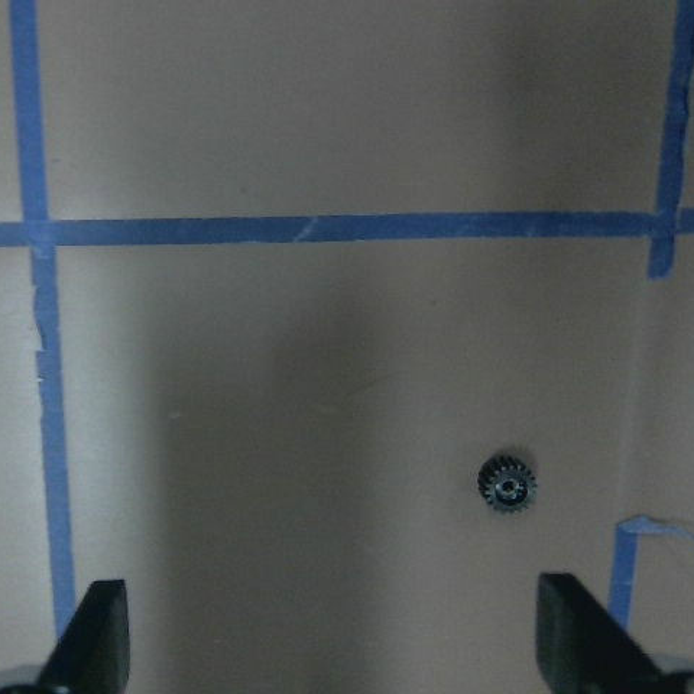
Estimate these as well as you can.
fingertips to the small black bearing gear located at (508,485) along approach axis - 4.7 in
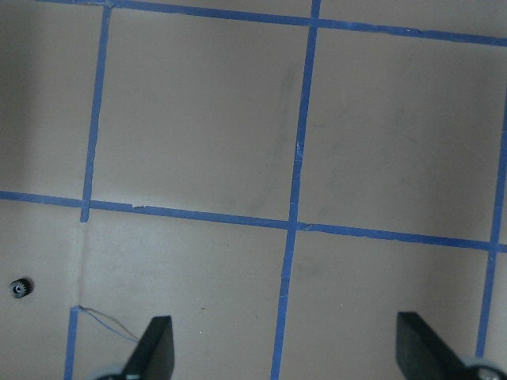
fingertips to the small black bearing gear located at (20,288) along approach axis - 10.5 in
